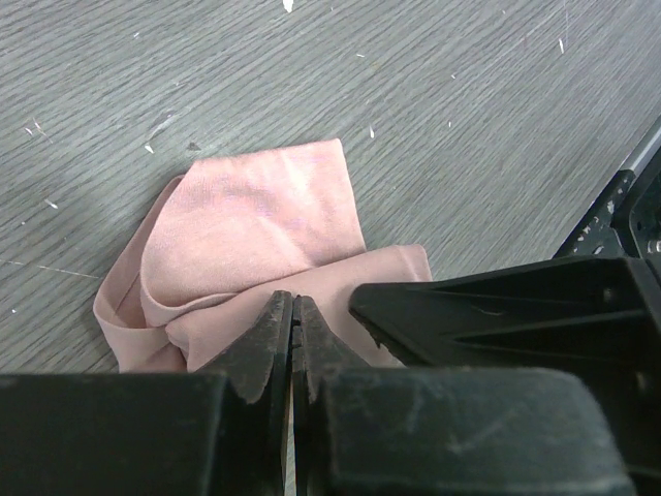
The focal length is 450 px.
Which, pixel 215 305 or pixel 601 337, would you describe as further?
pixel 215 305

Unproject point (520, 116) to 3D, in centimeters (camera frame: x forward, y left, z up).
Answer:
(25.4, -10.4, 7.3)

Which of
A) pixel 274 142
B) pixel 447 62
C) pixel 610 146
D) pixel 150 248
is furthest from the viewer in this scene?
pixel 610 146

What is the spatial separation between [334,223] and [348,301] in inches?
1.45

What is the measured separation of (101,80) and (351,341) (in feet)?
0.389

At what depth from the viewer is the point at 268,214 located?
0.165 m

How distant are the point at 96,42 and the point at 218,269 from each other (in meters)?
0.082

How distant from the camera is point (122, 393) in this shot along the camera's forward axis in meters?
0.032

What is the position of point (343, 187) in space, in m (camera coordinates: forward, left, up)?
(0.181, -0.005, 0.024)

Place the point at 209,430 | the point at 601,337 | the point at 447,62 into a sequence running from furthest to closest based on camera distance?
the point at 447,62, the point at 601,337, the point at 209,430

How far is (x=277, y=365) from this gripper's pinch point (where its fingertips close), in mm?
64

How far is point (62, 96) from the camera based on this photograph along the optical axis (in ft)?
0.423

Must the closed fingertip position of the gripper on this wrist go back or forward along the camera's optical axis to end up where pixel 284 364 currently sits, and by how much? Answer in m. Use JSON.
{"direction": "back", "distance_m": 0.061}

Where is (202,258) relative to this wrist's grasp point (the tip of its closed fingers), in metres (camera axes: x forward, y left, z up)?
(0.002, 0.030, 0.015)

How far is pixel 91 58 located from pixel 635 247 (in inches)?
13.24

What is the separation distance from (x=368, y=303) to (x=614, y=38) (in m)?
0.287

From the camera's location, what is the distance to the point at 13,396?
0.103ft

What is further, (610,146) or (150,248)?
(610,146)

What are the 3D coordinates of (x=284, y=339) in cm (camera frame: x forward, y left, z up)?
(10.1, 1.1, -2.1)

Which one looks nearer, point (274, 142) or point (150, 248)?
point (150, 248)

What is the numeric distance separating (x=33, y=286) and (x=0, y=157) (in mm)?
38

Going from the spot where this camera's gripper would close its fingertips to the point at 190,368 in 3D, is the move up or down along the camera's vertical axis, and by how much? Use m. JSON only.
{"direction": "down", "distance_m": 0.021}

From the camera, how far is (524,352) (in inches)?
4.81

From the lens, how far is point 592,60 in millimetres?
295

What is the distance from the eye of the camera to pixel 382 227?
0.657 feet

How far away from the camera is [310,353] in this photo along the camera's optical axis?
0.090m

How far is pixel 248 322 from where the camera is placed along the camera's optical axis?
5.82 inches
